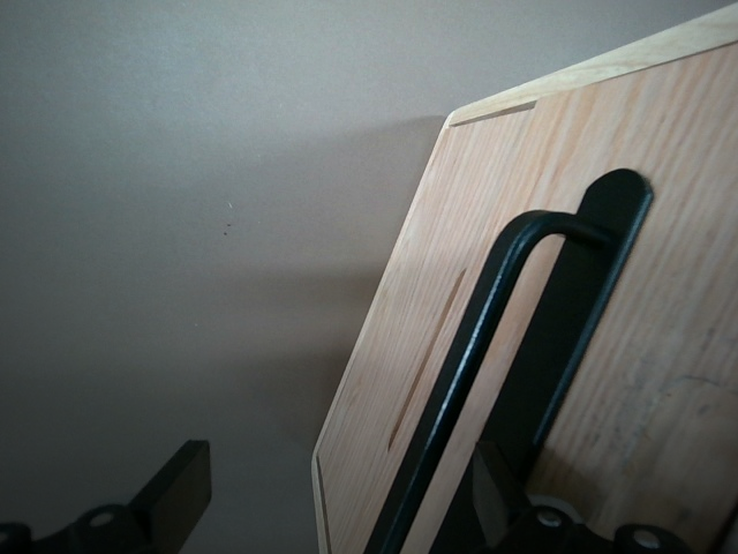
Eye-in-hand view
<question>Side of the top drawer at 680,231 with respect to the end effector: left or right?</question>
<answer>Right.</answer>
